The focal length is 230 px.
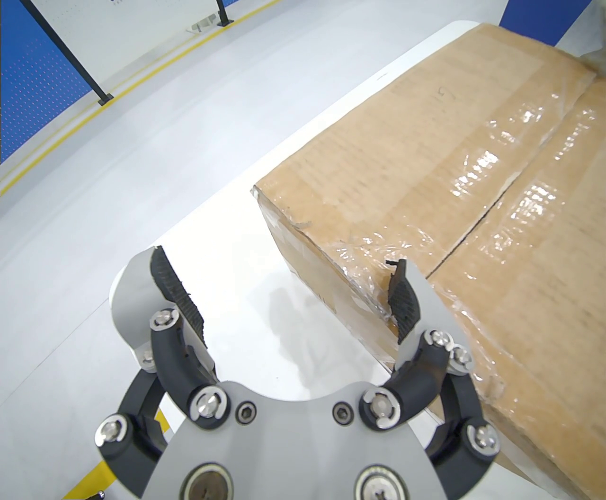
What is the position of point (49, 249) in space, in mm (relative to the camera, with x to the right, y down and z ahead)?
(-1480, -25, 1276)

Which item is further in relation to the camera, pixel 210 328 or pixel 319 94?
pixel 319 94

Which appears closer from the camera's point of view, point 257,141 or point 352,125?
point 352,125

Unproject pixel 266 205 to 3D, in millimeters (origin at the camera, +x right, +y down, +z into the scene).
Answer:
(-18, -33, 156)

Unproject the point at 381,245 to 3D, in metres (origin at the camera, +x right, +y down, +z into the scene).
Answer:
(0.043, -0.004, 0.111)

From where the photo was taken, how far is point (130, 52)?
5.819 feet

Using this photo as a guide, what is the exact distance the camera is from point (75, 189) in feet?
4.75

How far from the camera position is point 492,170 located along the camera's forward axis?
139mm

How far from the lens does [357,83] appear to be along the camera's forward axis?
4.757 feet

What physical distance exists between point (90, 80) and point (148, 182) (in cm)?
129.5

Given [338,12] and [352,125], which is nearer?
[352,125]

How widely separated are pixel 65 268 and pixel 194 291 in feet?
4.77

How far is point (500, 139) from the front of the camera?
0.480ft

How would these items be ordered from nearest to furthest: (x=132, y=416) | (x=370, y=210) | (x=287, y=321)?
(x=132, y=416)
(x=370, y=210)
(x=287, y=321)

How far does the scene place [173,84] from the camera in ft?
5.79

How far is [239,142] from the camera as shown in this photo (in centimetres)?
137.5

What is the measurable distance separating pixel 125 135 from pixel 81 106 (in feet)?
2.41

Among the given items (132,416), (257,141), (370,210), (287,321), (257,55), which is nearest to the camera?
(132,416)

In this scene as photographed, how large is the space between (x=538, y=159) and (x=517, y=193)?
3.6cm

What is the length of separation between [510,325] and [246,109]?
5.797ft

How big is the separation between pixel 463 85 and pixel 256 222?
0.877 feet

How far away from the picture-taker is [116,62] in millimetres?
1752

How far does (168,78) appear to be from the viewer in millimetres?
1819
